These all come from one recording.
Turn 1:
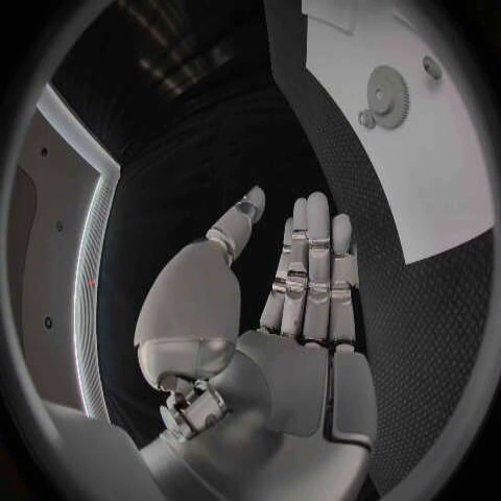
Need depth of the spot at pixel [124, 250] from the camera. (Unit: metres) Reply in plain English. 0.825 meters or so.
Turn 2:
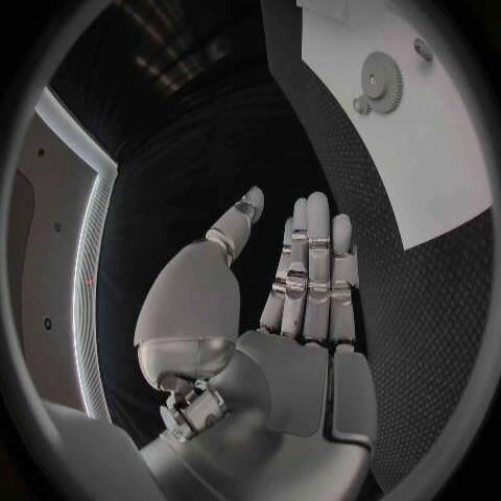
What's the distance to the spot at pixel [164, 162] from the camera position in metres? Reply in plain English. It's roughly 0.914 meters from the lens.
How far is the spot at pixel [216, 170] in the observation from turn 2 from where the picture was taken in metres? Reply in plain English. 0.765 meters, roughly.
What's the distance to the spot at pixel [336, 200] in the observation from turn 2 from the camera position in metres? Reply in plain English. Around 0.275 meters.
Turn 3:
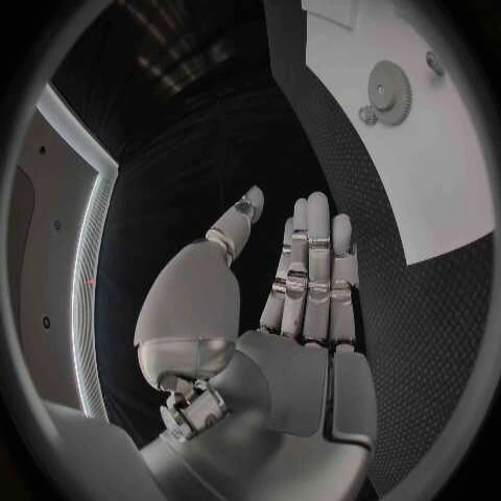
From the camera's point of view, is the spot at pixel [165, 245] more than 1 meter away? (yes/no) no
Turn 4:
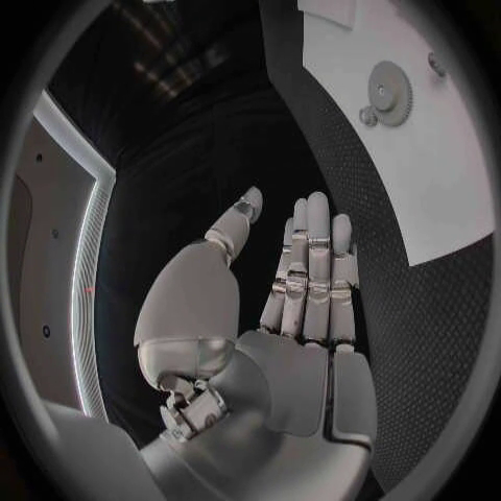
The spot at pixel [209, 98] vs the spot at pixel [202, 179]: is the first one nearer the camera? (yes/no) no
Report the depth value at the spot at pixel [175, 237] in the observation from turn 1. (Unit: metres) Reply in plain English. Close to 0.723 meters.
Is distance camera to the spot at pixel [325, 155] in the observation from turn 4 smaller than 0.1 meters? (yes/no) no
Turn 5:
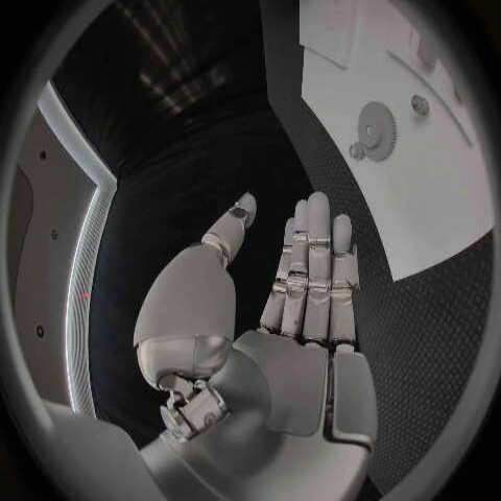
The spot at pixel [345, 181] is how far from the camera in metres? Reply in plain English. Somewhere near 0.215 meters.
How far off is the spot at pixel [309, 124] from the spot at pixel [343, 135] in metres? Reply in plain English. Close to 0.140 meters.
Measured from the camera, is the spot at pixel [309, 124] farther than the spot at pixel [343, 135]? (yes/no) yes
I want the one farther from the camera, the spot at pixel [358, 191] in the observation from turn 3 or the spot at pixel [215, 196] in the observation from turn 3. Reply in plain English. Looks like the spot at pixel [215, 196] in the observation from turn 3.
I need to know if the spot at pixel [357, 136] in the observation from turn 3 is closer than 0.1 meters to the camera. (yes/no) no
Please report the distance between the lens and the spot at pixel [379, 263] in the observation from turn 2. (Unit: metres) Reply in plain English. It's 0.168 meters away.
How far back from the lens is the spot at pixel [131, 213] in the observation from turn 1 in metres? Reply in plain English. I'd estimate 0.910 meters.
